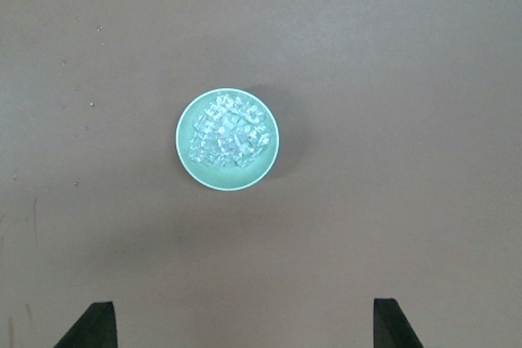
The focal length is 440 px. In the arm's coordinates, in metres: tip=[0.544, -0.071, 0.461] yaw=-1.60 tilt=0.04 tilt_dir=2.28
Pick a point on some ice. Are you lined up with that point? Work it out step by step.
Ice: at (229, 135)
Going straight down, the gripper lands at: (271, 149)
Offset right in the image ≈ -0.057 m
Offset up in the image ≈ 0.018 m
Image right, in the arm's axes = (cos(yaw), sin(yaw)) = (cos(-1.60), sin(-1.60)) = (-0.029, -1.000)
Image up, in the arm's axes = (-sin(yaw), cos(yaw)) = (1.000, -0.029)
Move = offset right · image right + offset up · image up = -0.057 · (-0.029, -1.000) + 0.018 · (1.000, -0.029) = (0.020, 0.056) m
Goal = tip + move = (0.544, -0.071) + (0.020, 0.056) = (0.564, -0.015) m
Distance to move = √(0.020² + 0.056²) = 0.059 m
Lined up (within 0.02 m)? 0.059 ≥ 0.02, so no
